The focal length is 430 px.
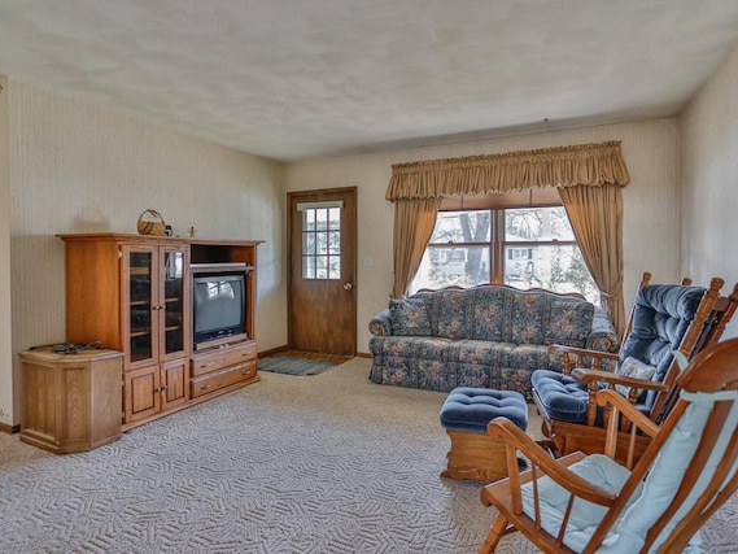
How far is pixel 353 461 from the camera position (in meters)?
2.76

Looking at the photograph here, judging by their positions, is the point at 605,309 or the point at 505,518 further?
the point at 605,309

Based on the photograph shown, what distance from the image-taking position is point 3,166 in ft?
10.2

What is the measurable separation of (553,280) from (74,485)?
4.44 m

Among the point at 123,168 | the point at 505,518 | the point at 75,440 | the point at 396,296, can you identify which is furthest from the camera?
the point at 396,296

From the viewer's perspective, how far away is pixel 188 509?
7.32 ft

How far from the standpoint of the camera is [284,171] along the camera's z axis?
5937 millimetres

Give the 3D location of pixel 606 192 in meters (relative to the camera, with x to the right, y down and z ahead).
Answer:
(2.33, -0.83, 4.28)

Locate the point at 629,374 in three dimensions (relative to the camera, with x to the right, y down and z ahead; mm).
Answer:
(1562, 583, 2613)

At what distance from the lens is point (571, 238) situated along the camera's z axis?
4558 mm

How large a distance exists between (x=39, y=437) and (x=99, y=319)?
0.87 metres

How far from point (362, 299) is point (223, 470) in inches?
122

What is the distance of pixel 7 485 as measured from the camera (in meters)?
2.46

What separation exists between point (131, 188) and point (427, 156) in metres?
3.13

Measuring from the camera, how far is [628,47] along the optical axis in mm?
2685

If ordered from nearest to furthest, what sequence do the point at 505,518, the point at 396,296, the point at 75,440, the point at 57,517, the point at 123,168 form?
the point at 505,518
the point at 57,517
the point at 75,440
the point at 123,168
the point at 396,296

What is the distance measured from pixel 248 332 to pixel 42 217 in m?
2.02

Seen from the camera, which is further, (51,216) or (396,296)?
(396,296)

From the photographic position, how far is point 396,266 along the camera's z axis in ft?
17.1

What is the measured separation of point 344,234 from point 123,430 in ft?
10.8

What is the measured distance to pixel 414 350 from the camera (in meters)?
4.33

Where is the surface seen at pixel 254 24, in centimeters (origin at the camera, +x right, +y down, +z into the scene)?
(-63, -139, 238)

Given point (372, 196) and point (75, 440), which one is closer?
point (75, 440)
